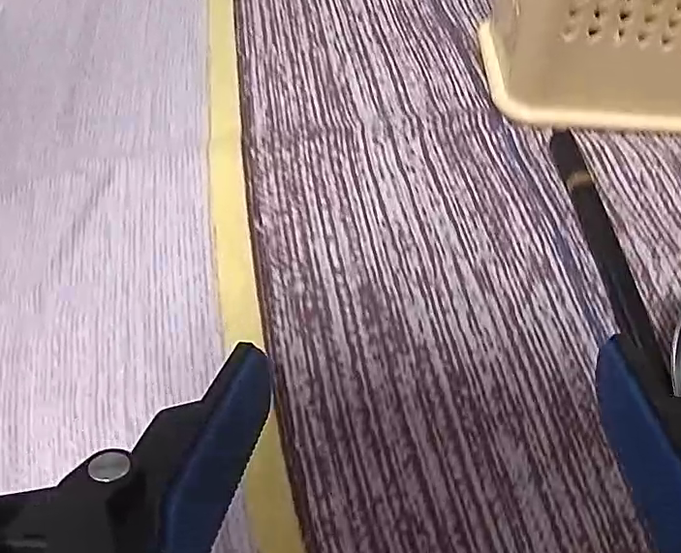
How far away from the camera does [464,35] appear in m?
0.22

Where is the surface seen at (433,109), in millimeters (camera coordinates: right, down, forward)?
(31, -56, 192)

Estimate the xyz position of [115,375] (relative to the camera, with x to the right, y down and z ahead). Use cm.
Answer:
(-5.7, 2.6, 14.3)

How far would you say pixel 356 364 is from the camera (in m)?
0.14

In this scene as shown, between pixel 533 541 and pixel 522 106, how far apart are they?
5.42 inches

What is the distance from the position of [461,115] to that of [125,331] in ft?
0.41

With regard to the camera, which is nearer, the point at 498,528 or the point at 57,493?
the point at 57,493

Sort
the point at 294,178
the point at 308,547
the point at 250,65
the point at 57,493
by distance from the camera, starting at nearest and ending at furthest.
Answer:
the point at 57,493, the point at 308,547, the point at 294,178, the point at 250,65

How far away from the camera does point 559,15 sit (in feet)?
0.50

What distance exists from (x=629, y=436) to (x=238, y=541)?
84mm

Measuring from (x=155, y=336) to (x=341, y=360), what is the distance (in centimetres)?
4.8

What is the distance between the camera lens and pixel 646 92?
176mm

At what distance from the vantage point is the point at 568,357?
0.14m

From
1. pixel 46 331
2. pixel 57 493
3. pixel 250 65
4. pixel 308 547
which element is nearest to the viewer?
pixel 57 493

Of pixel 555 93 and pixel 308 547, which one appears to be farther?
pixel 555 93

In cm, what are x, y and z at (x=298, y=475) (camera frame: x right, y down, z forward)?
(-1.0, 4.5, 13.1)

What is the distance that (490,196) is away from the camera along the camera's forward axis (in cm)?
17.2

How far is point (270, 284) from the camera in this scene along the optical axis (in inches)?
6.19

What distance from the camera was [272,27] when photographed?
21.8cm

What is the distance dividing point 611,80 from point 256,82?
123mm

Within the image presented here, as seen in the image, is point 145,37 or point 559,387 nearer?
point 559,387

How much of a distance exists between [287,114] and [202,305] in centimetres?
7.4

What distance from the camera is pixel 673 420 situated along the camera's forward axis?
0.08 meters
